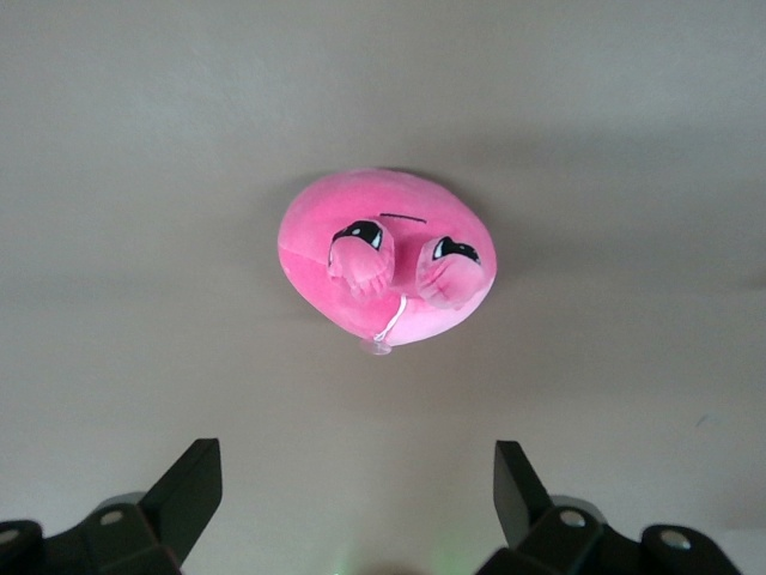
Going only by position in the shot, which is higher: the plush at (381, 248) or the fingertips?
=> the plush at (381, 248)
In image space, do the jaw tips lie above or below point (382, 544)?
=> above
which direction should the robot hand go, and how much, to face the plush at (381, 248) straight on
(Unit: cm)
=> 0.6 right; 7.8 up
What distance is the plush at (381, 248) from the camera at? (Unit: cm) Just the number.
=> 29.8
